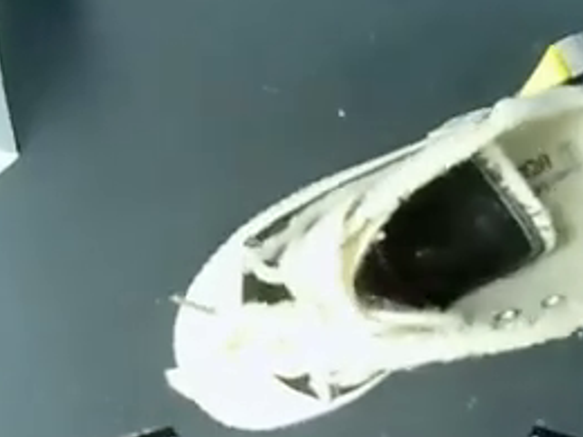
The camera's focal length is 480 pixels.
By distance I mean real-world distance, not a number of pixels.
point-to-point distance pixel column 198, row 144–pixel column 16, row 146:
13 centimetres
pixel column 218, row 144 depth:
26 centimetres
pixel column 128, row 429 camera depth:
24 centimetres
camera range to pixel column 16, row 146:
28 centimetres
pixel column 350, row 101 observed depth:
26 centimetres
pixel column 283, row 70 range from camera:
27 centimetres
